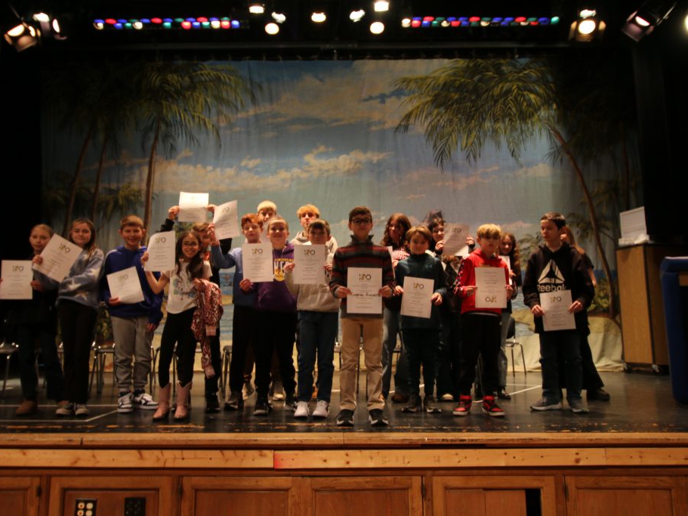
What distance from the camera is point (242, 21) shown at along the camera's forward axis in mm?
6734

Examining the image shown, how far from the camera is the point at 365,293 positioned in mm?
3088

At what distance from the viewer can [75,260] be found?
338cm

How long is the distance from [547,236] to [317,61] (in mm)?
5129

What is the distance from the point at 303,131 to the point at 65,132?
345 centimetres

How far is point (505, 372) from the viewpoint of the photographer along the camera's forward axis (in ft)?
15.2

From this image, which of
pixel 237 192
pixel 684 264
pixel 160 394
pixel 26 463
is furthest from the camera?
pixel 237 192

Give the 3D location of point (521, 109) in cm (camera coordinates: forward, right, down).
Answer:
(752, 249, -209)

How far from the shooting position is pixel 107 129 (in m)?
7.58

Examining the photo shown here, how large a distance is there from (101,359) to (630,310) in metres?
5.89

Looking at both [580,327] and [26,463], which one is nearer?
[26,463]

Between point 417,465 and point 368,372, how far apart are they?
741 millimetres

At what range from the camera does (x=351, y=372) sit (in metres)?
3.10

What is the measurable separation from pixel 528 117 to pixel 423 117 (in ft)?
4.78

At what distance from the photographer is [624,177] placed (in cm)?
743

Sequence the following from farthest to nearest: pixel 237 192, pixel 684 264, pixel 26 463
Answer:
1. pixel 237 192
2. pixel 684 264
3. pixel 26 463

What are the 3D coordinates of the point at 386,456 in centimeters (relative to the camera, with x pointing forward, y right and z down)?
(255, 20, 95)

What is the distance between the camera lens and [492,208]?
7.40 meters

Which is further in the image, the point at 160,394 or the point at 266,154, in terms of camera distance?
the point at 266,154

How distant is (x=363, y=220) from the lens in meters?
3.23

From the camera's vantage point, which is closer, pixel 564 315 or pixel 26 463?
pixel 26 463

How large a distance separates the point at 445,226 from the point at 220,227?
1576mm

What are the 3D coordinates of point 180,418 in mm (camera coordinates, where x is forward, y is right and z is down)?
(3079, -958, 936)
